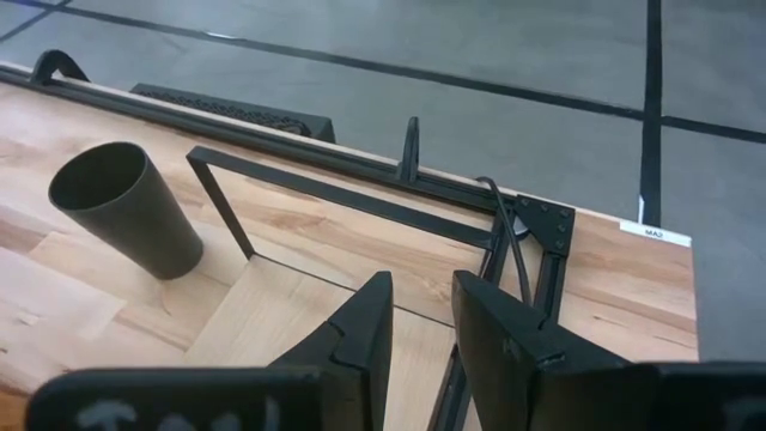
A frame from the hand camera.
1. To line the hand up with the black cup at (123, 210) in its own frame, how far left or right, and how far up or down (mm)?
left by 218 mm / down by 47 mm
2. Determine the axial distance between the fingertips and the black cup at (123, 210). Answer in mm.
192 mm
